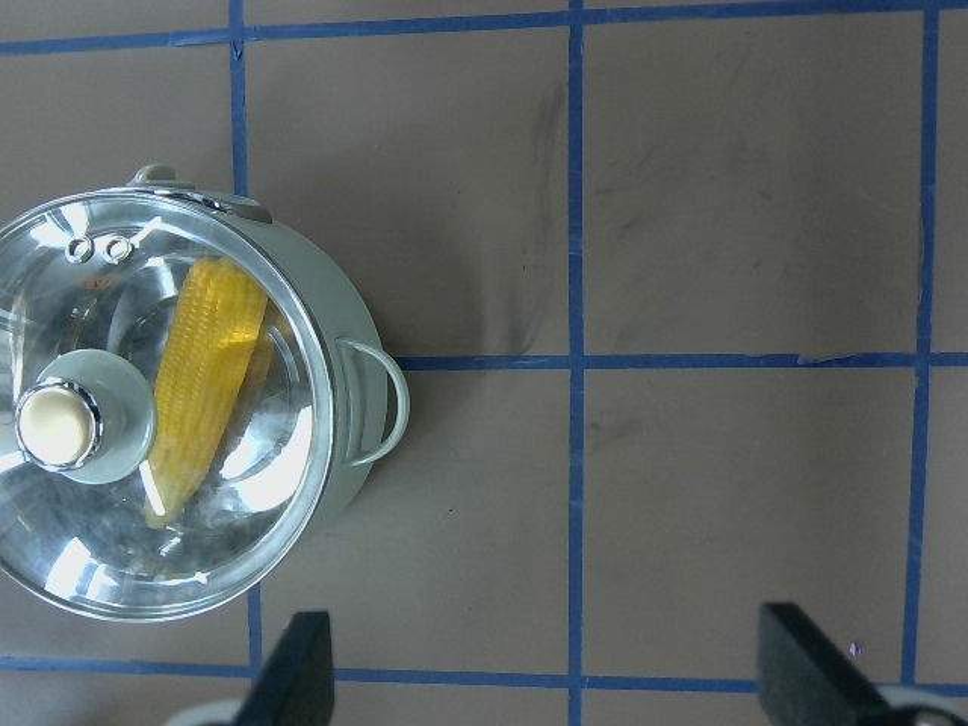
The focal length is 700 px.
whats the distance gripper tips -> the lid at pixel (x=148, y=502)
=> 34.9cm
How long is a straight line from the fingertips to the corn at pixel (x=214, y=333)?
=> 32.6cm
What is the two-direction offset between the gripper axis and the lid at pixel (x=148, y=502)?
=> left: 22.1cm / down: 5.2cm
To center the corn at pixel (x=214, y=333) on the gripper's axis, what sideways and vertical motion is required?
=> left: 17.8cm / up: 5.2cm
